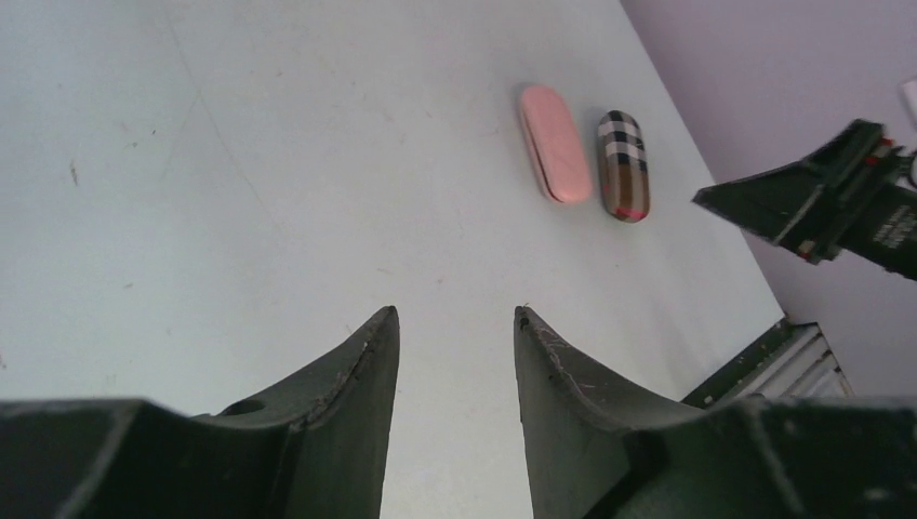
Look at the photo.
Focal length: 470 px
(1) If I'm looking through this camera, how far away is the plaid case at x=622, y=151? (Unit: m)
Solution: 0.606 metres
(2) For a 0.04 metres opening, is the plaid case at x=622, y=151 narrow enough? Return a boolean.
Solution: false
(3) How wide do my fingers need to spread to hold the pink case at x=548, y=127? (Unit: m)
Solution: 0.065 metres
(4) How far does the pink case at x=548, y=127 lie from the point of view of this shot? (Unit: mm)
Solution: 566 millimetres
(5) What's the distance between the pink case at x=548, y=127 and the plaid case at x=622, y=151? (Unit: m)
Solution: 0.113 metres
